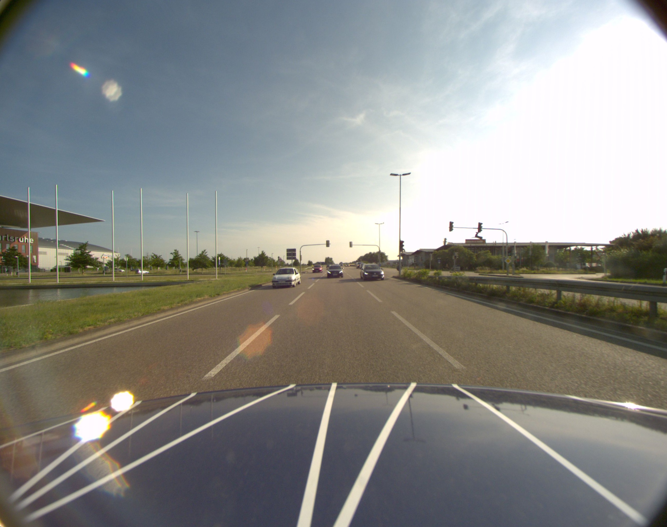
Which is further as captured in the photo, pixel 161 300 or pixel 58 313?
pixel 161 300

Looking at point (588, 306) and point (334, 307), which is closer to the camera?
point (588, 306)

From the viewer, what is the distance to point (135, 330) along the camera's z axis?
6528 millimetres

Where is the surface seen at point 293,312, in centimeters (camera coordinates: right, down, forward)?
(-149, 166, 840)

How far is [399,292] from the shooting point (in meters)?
12.7

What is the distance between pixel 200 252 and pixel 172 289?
55.5 m

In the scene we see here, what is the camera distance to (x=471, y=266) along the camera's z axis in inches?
2307

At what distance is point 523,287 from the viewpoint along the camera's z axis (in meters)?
7.89

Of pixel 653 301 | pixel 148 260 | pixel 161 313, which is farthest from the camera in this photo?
pixel 148 260

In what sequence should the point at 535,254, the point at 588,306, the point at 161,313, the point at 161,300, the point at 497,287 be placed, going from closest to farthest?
the point at 588,306
the point at 161,313
the point at 497,287
the point at 161,300
the point at 535,254

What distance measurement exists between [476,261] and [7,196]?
126769 mm

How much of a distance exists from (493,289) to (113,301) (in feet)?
64.7

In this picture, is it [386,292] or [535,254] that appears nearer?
[386,292]

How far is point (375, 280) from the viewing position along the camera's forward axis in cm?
2131

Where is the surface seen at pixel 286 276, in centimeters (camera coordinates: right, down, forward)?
(-349, 75, 1673)

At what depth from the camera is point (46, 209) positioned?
249 feet

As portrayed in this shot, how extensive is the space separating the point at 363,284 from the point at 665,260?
28519mm

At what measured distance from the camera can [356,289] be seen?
1452cm

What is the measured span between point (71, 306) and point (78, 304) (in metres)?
0.50

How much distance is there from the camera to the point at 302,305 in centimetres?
965

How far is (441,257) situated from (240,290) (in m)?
57.8

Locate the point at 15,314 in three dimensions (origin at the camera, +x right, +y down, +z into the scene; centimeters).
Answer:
(-1383, 208, 1015)

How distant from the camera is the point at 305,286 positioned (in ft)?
58.0
